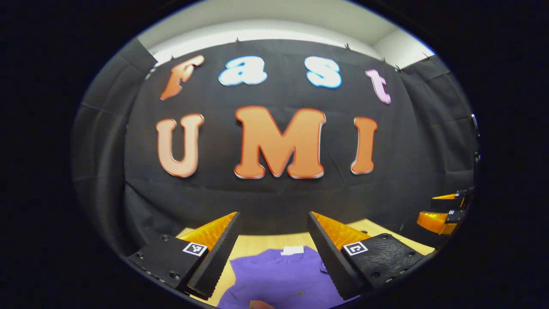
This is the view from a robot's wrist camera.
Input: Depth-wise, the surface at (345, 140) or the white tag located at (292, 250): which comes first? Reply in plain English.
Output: the white tag located at (292, 250)
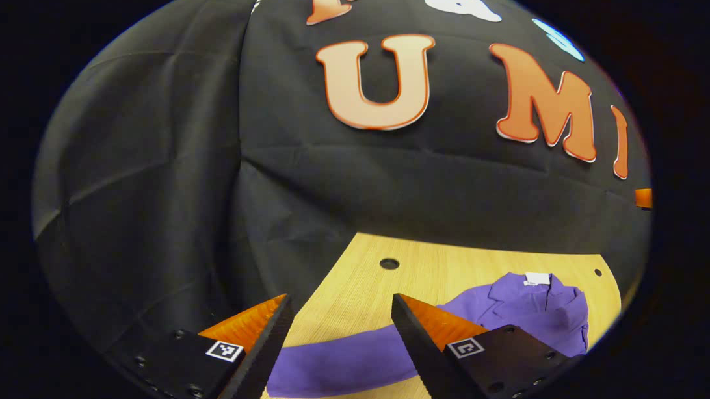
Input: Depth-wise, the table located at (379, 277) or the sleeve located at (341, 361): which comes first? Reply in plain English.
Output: the sleeve
